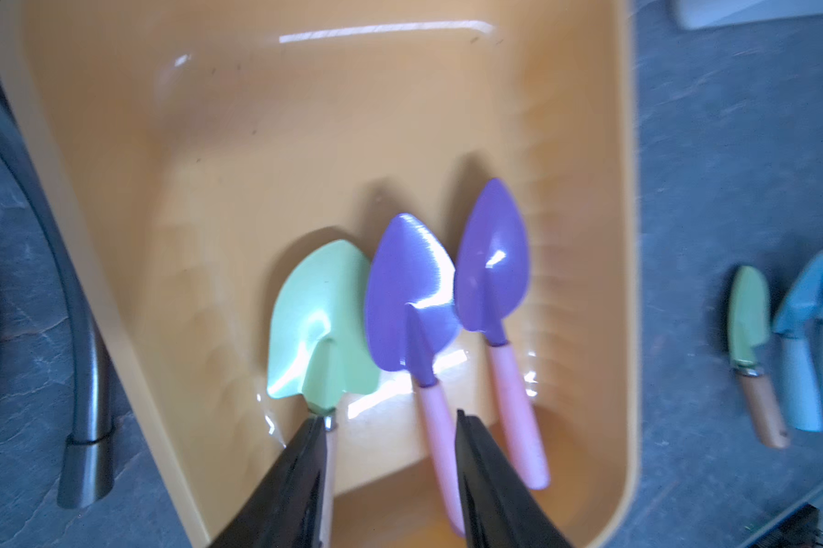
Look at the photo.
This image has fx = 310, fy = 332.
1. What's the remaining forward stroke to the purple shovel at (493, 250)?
138 mm from the fingertips.
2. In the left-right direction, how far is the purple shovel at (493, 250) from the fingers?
I'd say 77 mm right.
